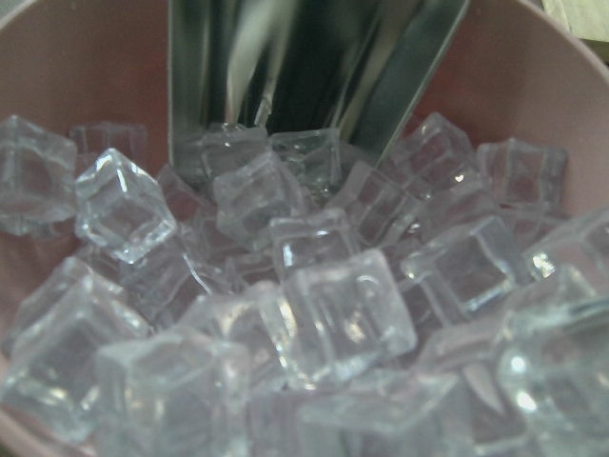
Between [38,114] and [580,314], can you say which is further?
[38,114]

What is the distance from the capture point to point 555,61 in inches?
6.52

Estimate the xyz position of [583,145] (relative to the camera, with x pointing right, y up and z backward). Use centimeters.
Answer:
(10.3, 3.2, -16.2)

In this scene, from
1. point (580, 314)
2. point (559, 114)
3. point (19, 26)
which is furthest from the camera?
point (559, 114)

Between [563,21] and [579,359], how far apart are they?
0.934 ft

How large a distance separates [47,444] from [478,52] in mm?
197

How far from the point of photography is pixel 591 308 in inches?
3.20

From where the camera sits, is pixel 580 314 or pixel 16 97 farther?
pixel 16 97

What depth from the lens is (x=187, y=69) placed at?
0.168 meters

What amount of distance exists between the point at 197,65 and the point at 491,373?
14.4 centimetres

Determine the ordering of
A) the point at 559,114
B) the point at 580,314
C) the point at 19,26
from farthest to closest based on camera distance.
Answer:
1. the point at 559,114
2. the point at 19,26
3. the point at 580,314

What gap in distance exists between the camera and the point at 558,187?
17.0 centimetres

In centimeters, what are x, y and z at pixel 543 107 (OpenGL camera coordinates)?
(9.5, 4.9, -17.5)

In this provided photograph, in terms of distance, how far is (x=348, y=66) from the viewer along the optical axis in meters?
0.170

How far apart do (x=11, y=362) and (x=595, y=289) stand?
12.9 centimetres

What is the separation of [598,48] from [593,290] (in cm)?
26.0

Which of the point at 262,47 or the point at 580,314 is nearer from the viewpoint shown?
the point at 580,314

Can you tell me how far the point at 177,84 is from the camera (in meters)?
0.170

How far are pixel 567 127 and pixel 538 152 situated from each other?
1.3cm

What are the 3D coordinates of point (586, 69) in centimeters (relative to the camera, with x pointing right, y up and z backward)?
(10.0, 5.7, -15.7)

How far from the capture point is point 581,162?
0.163 meters

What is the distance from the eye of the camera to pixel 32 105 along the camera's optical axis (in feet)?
0.527

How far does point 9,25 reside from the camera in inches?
5.65
